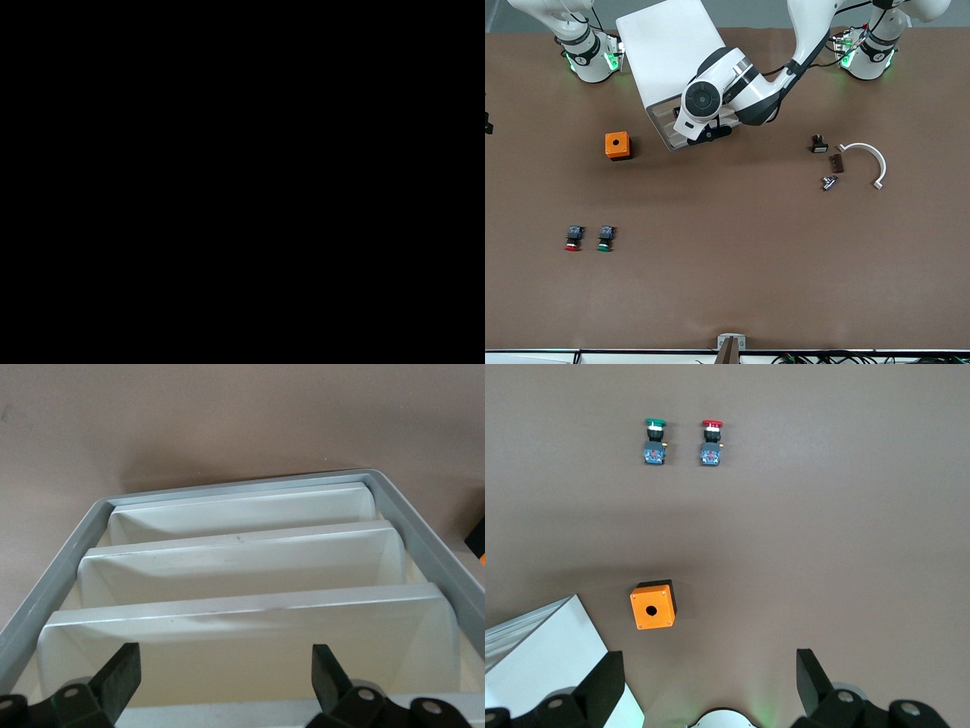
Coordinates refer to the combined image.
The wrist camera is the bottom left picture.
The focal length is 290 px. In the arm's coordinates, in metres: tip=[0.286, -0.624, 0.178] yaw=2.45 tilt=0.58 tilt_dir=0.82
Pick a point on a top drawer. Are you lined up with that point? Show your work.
Top drawer: at (227, 714)
Spot straight below the gripper: (229, 621)
Error right in the image ≈ 0.004 m
Error up in the image ≈ 0.010 m, after correcting for the viewing angle (in raw pixels, the point is below the landing spot)
Image right, in the arm's axes = (cos(yaw), sin(yaw)) = (cos(2.45), sin(2.45)) = (-0.770, 0.638)
Image up, in the arm's axes = (-sin(yaw), cos(yaw)) = (-0.638, -0.770)
Move = error right × image right + error up × image up = 0.004 × (-0.770, 0.638) + 0.010 × (-0.638, -0.770) = (-0.009, -0.005) m
Goal = tip + move = (0.286, -0.624) + (-0.009, -0.005) = (0.277, -0.629) m
Length of the move = √((-0.009)² + (-0.005)²) = 0.010 m
Lined up (within 0.02 m)? 0.010 < 0.02, so yes
